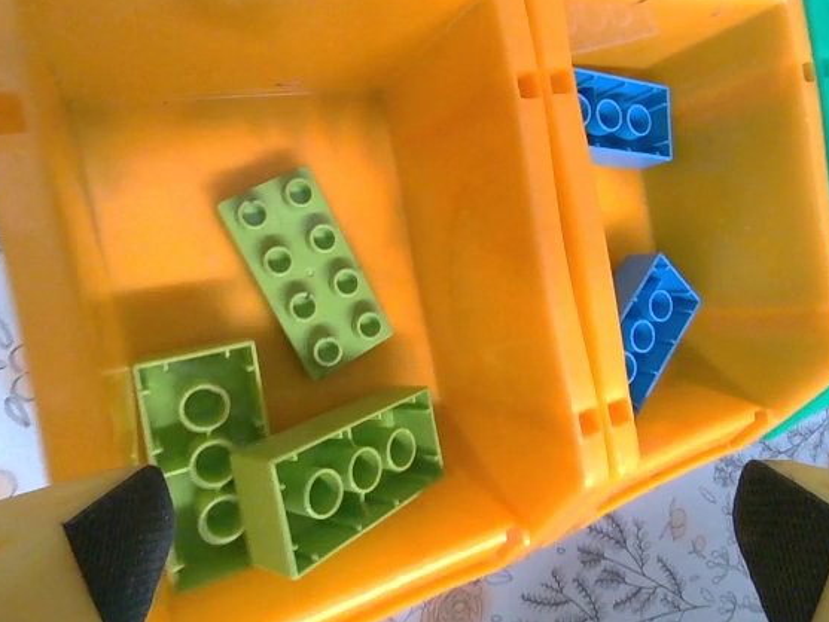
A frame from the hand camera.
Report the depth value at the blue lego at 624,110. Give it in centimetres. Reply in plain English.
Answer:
It's about 23.4 cm away.
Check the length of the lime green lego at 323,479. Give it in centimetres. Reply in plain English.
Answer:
I make the lime green lego at 323,479 about 6.5 cm.
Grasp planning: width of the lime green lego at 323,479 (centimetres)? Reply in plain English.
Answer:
About 3.5 cm.
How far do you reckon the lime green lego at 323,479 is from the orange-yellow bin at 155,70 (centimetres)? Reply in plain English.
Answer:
About 11.9 cm apart.
